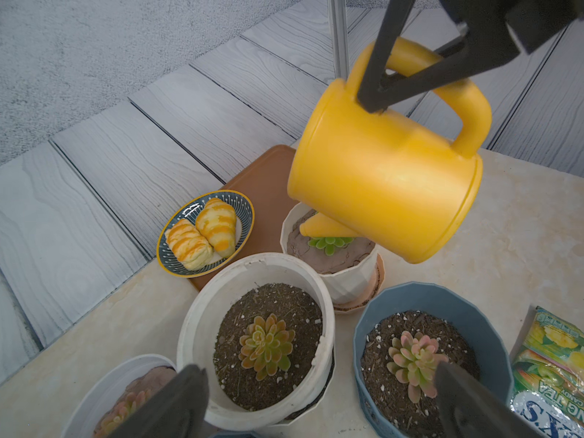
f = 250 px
Which is closer to where the photo was taken from, the spot at pixel [28, 173] or the spot at pixel [161, 67]? Answer in JSON.
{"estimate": "spot at pixel [28, 173]"}
When you look at this photo, can you tell me which of the two, the spot at pixel [525, 248] or the spot at pixel [337, 24], is positioned farther away from the camera that took it? Answer in JSON.
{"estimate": "spot at pixel [337, 24]"}
How much is the distance from the spot at pixel [28, 173] to the spot at pixel [161, 67] in cm? Answer in JSON.
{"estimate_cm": 27.2}
From where the camera sits, does the spot at pixel [468, 268] lie nearer than the spot at pixel [323, 408]? Answer in JSON.
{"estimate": false}
